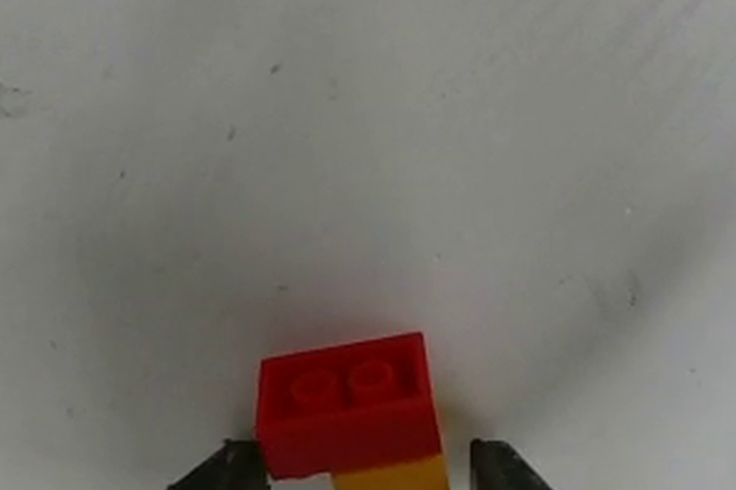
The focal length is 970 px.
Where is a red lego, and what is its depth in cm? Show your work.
Location: (350, 407)
Edges: (257, 423), (432, 394)
Apparent span = √((432 − 257)² + (423 − 394)²) = 177 px
True span ≈ 2.4 cm
Distance = focal length × true span ÷ apparent span = 970 × 2.4 ÷ 177 = 13.2 cm
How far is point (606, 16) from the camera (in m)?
0.111
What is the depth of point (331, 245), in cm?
12.7
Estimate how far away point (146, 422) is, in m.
0.144
